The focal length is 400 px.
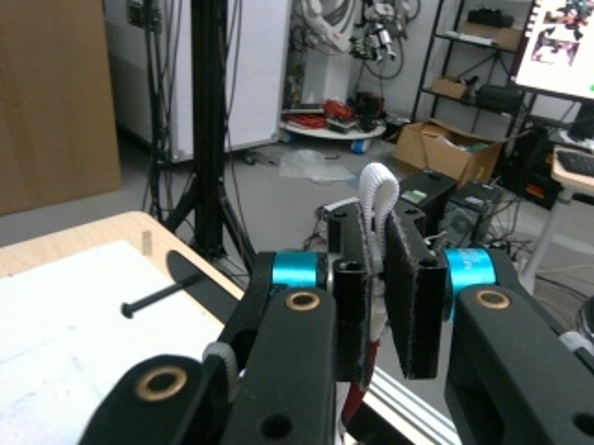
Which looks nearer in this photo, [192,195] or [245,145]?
[192,195]

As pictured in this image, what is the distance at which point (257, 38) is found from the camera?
214.0 cm

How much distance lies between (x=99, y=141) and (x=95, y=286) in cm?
150.4

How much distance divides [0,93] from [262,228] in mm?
1086

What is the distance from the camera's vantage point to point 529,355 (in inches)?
2.13

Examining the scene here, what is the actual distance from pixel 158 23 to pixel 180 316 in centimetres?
101.2

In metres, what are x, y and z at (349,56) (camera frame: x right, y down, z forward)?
(0.368, -1.143, 2.746)

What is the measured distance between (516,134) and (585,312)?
1.706 meters

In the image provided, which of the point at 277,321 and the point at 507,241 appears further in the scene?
the point at 507,241

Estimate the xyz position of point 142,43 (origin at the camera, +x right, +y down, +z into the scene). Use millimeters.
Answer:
(-741, -865, 2001)

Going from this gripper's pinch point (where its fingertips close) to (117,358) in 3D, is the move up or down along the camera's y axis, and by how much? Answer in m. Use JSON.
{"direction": "down", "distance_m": 0.128}

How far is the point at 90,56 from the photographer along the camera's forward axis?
1.650 metres

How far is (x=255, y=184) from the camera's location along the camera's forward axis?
7.355 feet

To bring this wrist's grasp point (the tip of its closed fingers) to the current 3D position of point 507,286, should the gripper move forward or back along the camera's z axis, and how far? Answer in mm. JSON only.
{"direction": "back", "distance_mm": 33}

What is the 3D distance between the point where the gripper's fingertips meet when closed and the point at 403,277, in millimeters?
28

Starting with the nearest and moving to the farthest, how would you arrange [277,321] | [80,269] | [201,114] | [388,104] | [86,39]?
[277,321] → [80,269] → [201,114] → [86,39] → [388,104]

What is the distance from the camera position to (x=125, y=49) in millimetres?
2096

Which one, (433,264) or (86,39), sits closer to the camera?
(433,264)

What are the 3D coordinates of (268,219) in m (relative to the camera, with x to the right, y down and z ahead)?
(-0.131, -0.014, 1.938)

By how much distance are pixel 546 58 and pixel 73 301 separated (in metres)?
1.404

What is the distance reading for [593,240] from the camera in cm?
142.2

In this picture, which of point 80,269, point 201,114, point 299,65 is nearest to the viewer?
point 80,269

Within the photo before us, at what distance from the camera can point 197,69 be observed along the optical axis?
1.200 meters

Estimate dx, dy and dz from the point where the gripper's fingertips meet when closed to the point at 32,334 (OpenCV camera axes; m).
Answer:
(-0.284, 0.107, 0.317)

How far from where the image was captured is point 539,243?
1.483 m

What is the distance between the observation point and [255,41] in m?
2.137

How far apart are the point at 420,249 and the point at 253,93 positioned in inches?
91.77
